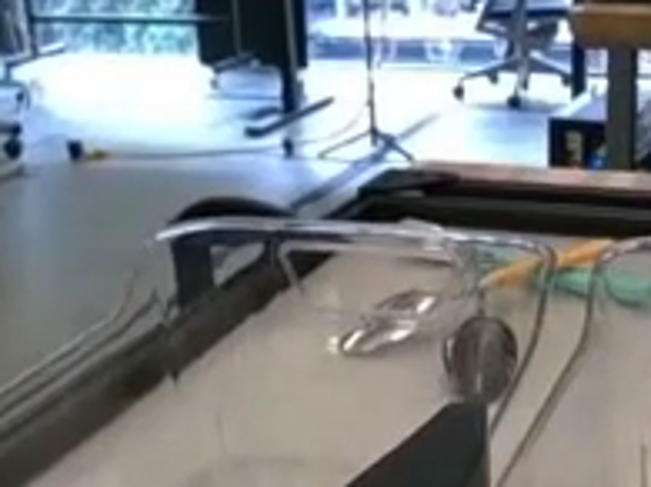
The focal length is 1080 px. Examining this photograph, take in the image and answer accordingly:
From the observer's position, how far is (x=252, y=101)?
5180 millimetres

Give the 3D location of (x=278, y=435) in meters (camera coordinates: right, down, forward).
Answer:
(-0.019, 0.088, 0.507)

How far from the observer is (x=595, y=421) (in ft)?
1.599

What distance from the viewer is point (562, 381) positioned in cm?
52.7

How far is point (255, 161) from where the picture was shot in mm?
4570

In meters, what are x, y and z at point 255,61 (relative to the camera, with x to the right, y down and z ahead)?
(-0.287, -0.809, 4.975)

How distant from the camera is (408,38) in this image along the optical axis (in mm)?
4672

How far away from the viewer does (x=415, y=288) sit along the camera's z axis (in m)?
0.665

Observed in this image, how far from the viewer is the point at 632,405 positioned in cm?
49.7

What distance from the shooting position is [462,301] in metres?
0.636

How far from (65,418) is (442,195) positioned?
38.4 cm

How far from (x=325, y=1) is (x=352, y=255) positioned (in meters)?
4.194

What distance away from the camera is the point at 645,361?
0.538 m

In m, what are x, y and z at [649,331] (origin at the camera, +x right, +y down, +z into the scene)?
(0.177, 0.048, 0.572)

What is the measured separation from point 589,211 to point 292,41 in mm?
4142
